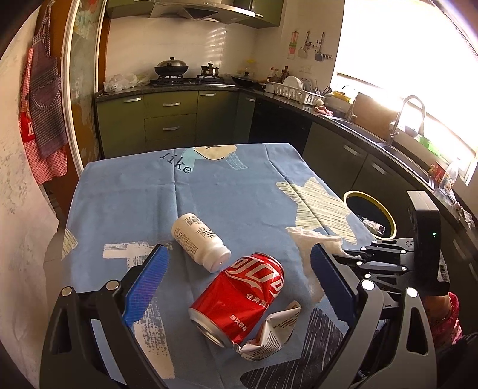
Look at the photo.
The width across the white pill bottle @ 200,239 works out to 1.7 inches.
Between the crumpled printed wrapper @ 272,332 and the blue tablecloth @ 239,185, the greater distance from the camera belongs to the blue tablecloth.
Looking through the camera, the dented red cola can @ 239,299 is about 6.2 inches away.
